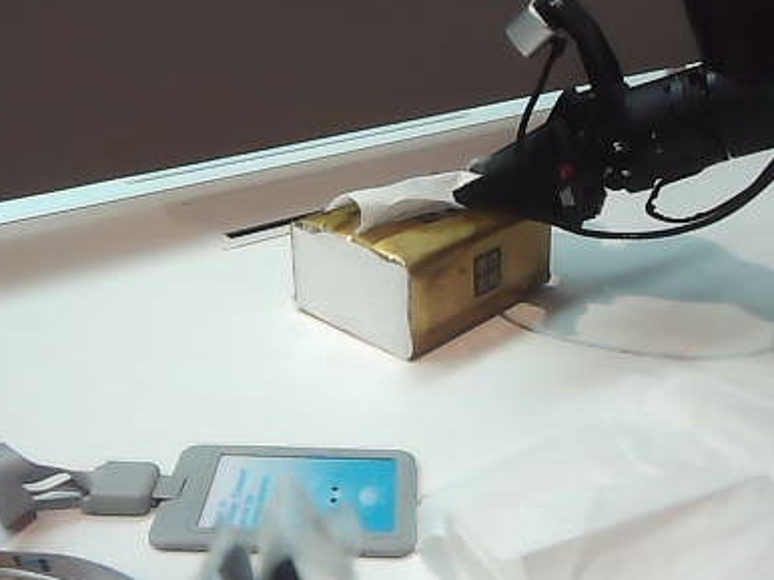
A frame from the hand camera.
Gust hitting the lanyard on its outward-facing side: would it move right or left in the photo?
right

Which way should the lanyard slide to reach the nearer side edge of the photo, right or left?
left

